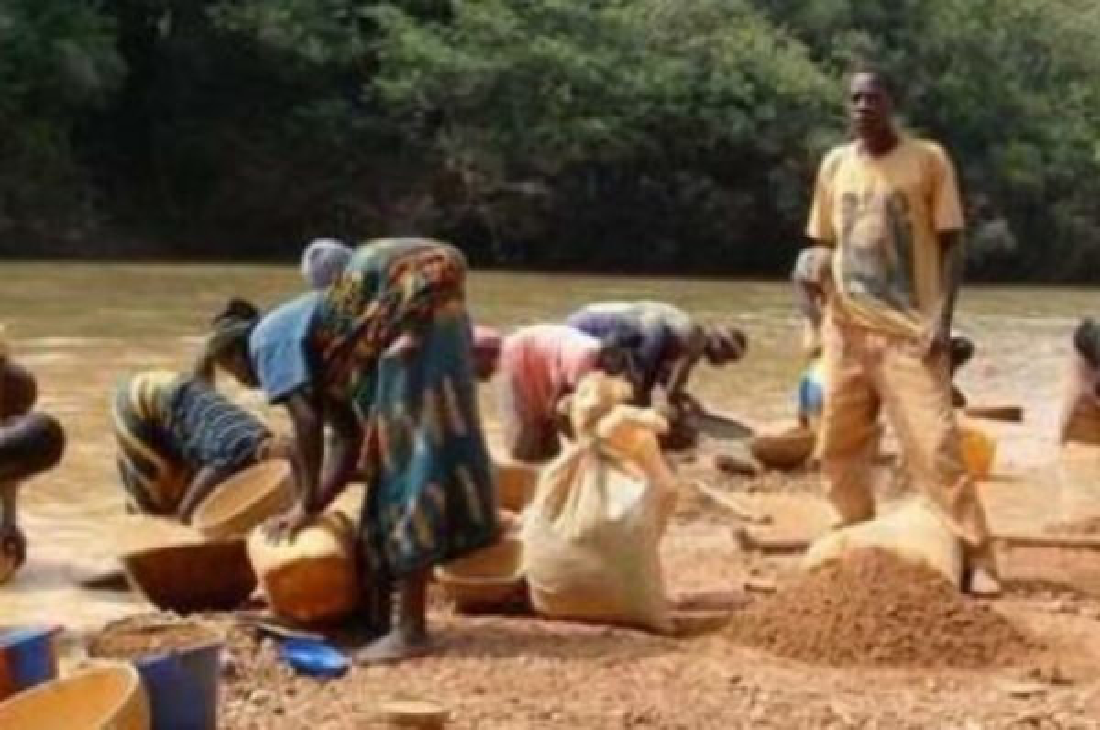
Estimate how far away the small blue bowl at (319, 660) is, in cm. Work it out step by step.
Edges: (279, 655), (350, 660)
Real size: about 19.9 cm
Size in pixels = sqrt((350 - 279)^2 + (660 - 655)^2) = 71 px
Focal length: about 3200 px
Depth = focal length * real size / size in pixels = 3200 * 19.9 / 71 = 896.9 cm
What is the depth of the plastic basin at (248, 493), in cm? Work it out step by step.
Edges: (191, 528), (290, 468)
Real size: about 42.0 cm
Size in pixels = sqrt((290 - 191)^2 + (528 - 468)^2) = 116 px
Depth = focal length * real size / size in pixels = 3200 * 42.0 / 116 = 1158.6 cm
